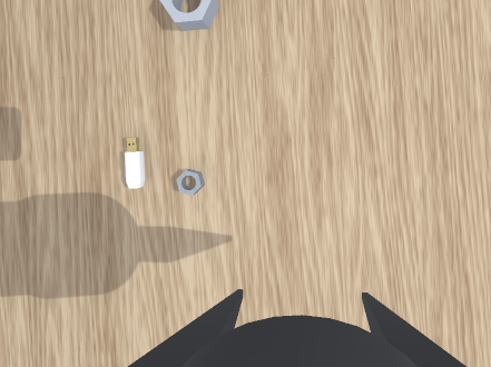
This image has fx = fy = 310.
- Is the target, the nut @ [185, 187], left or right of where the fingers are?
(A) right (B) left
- (B)
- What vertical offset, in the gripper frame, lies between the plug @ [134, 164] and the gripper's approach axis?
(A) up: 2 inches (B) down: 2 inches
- (A)
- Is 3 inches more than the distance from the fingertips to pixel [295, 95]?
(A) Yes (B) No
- (B)
